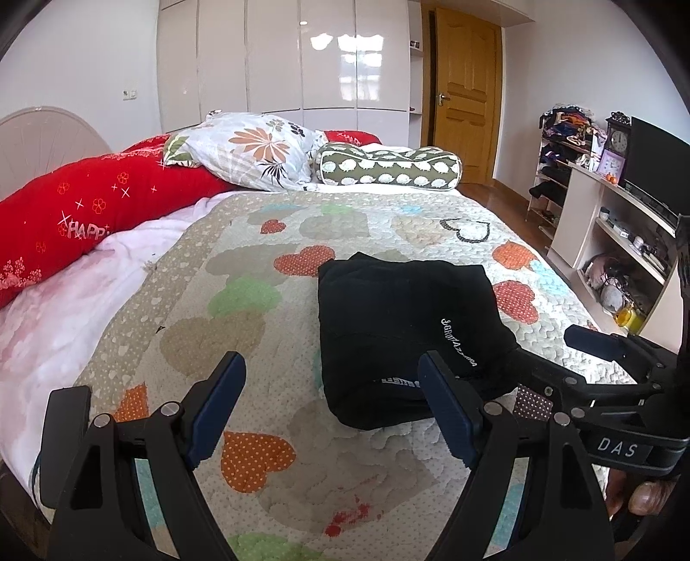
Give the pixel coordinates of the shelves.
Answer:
(612, 241)

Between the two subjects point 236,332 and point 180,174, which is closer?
point 236,332

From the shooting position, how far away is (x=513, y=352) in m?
0.120

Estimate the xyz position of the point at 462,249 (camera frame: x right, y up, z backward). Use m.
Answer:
(0.218, 0.054, -0.405)

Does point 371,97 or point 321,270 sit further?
point 371,97

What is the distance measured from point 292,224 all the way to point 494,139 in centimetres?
310.7

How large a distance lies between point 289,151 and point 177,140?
327mm

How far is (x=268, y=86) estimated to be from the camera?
1614 mm

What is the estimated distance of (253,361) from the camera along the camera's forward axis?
0.246m

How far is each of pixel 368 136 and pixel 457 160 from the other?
70.3 cm

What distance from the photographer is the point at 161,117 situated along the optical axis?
1.659 meters

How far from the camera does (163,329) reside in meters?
0.276

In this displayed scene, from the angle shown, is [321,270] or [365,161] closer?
[321,270]

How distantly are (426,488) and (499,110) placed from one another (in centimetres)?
342.9

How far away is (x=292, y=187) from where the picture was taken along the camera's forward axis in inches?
25.79

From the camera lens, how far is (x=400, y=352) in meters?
0.194

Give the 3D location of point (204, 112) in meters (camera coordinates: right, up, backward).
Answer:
(-1.064, 1.417, -1.708)

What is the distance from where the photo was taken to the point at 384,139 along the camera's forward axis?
1.912m
